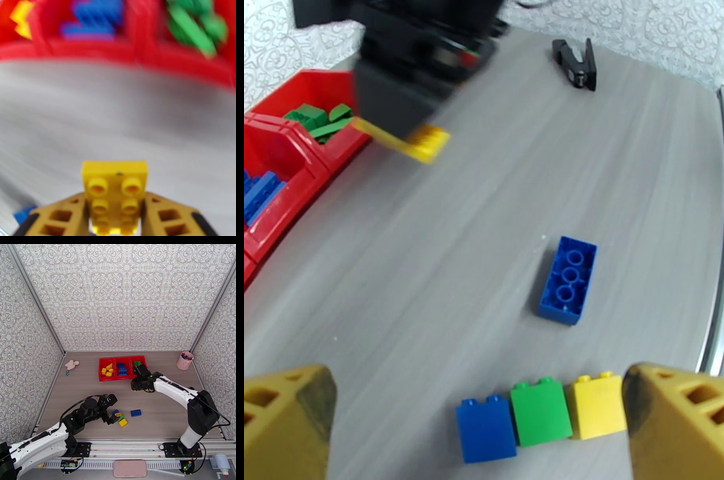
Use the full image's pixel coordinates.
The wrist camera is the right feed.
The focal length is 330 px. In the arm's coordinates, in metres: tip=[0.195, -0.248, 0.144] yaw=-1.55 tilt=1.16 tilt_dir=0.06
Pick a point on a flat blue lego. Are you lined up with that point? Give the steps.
Flat blue lego: at (567, 280)
Where the gripper would land if lowered straight down: (487, 422)
Offset right in the picture ≈ 0.061 m
Offset up in the picture ≈ 0.101 m
Picture right, in the arm's axes = (cos(yaw), sin(yaw)) = (cos(-1.55), sin(-1.55)) = (0.021, -1.000)
Picture up, in the arm's axes = (-sin(yaw), cos(yaw)) = (1.000, 0.021)
Move = offset right * picture right + offset up * picture up = 0.061 * (0.021, -1.000) + 0.101 * (1.000, 0.021) = (0.102, -0.059) m
Target = tip + move = (0.195, -0.248) + (0.102, -0.059) = (0.297, -0.307) m
Distance to move = sqrt(0.102^2 + (-0.059)^2) = 0.118 m
Lined up (within 0.02 m)? 0.118 >= 0.02, so no
